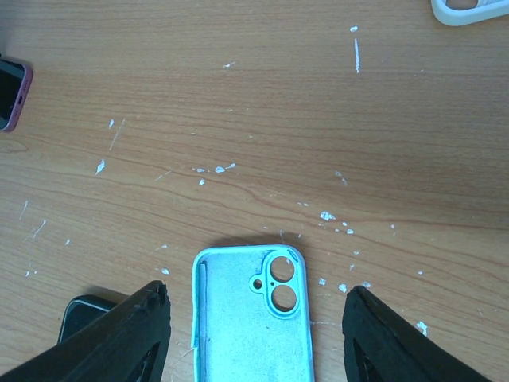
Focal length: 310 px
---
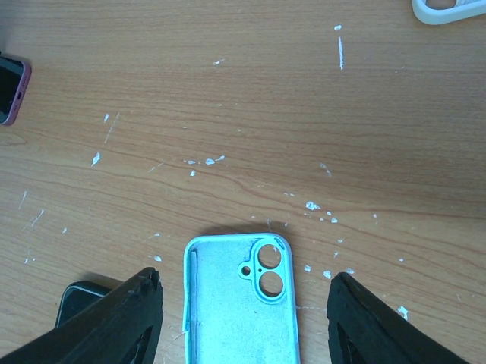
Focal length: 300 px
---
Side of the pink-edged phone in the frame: left.
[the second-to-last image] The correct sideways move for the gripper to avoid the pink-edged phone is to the right.
